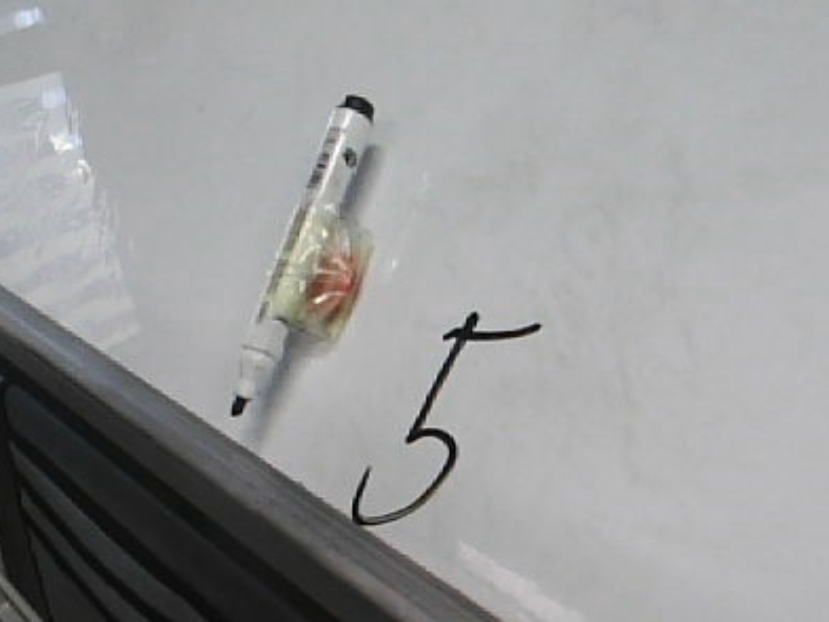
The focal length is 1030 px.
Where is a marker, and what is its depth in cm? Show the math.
Pixel: (319, 262)
Edges: (281, 250), (360, 280)
Apparent size = √((360 - 281)² + (280 - 250)²) = 85 px
Actual size ≈ 3.1 cm
Distance from the camera = focal length × actual size / apparent size = 1030 × 3.1 / 85 = 37.6 cm
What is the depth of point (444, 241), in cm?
37.5
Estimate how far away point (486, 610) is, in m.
0.316
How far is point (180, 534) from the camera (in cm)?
56.7
